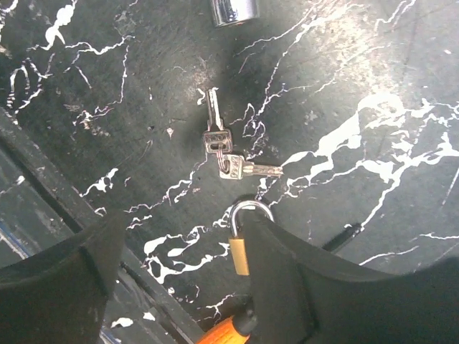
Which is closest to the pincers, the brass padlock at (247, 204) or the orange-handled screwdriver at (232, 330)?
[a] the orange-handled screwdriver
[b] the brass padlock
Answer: [b] the brass padlock
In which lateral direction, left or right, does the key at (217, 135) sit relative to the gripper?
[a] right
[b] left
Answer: [a] right
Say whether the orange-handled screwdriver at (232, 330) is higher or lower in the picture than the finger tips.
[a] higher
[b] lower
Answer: [b] lower
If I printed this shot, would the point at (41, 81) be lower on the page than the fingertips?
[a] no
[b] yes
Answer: [a] no
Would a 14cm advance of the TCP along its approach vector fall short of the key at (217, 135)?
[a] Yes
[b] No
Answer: [b] No
